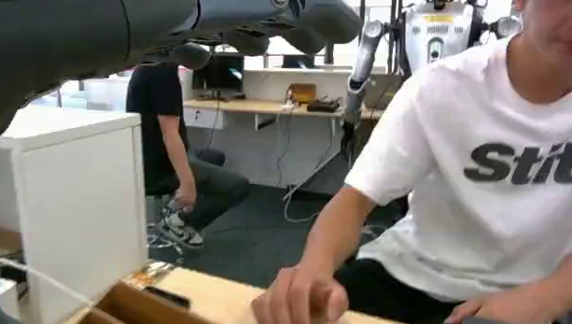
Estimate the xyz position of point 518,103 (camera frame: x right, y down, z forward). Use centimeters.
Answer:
(33.3, -8.6, 61.1)

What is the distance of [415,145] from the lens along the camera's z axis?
2.223 ft

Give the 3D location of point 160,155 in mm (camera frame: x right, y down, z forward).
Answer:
(-626, -33, 1976)

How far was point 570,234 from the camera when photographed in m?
0.673

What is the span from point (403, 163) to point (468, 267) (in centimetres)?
23.9

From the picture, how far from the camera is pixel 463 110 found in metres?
0.639

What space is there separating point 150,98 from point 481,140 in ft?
5.101

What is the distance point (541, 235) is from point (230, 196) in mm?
1570

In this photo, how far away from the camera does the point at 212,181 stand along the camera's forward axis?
204.7 centimetres

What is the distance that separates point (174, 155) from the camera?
6.139 ft

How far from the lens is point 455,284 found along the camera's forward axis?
30.44 inches

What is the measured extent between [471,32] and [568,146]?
1.332 metres

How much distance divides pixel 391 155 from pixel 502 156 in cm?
15.9

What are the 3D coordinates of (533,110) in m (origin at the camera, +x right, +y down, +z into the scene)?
(0.352, -0.074, 0.607)

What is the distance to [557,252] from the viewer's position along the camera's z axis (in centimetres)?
69.4

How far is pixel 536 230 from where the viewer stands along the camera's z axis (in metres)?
0.665

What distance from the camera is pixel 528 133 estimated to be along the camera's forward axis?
0.615 m

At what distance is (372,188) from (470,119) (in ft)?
0.589
